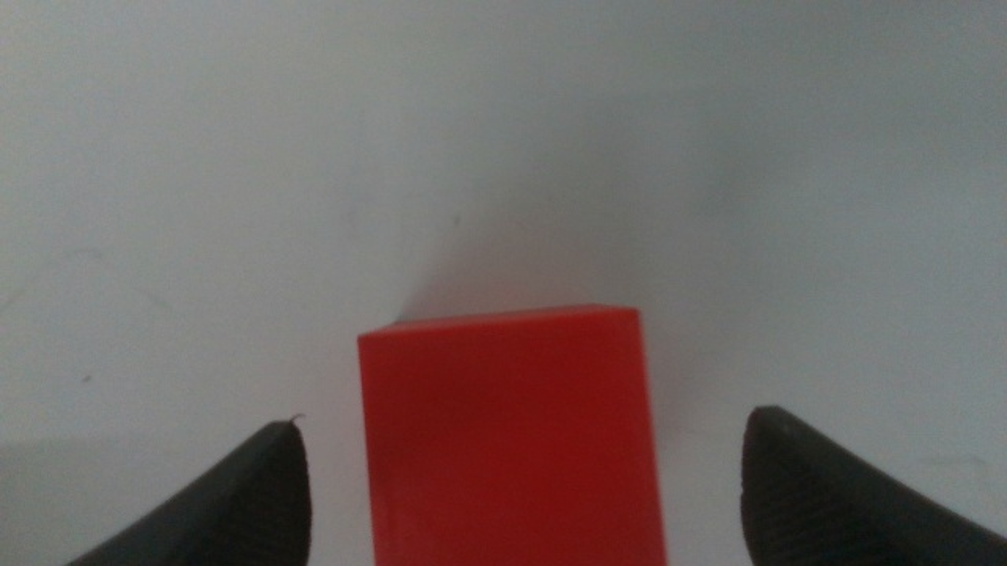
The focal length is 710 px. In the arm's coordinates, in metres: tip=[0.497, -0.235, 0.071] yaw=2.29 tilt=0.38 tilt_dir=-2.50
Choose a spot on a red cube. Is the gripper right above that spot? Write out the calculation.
Red cube: pixel (512, 466)
Where the gripper would land: (533, 455)
Gap right in the image ≈ -0.003 m
Gap up in the image ≈ -0.002 m
Image right, in the arm's axes = (cos(yaw), sin(yaw)) = (cos(2.29), sin(2.29)) = (-0.659, 0.752)
Image up, in the arm's axes = (-sin(yaw), cos(yaw)) = (-0.752, -0.659)
Move = gap right × image right + gap up × image up = -0.003 × (-0.659, 0.752) + (-0.002) × (-0.752, -0.659) = (0.003, -0.001) m
New position = tip + move = (0.497, -0.235) + (0.003, -0.001) = (0.500, -0.236) m
Length of the move = √(0.003² + (-0.001)²) = 0.003 m
Lined up (within 0.02 m)? 0.003 < 0.02, so yes
